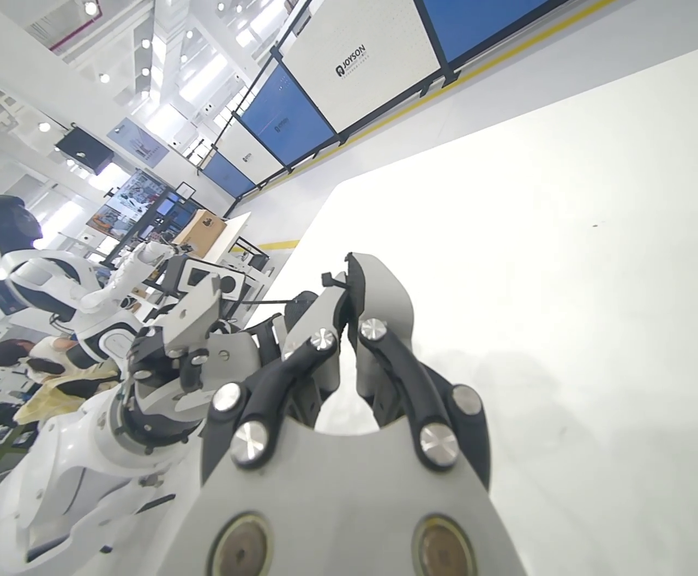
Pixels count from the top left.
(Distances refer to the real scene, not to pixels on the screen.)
Say how far the point at x=588, y=507 is from the point at x=136, y=64. ~631.8 centimetres
In the actual world, the point at x=462, y=208 is how far from the point at x=174, y=36? Roughly 560.3 centimetres in a straight line.
Please report the distance between the lens and the point at x=174, y=36. The point at x=174, y=36 sits about 362.1 centimetres away.
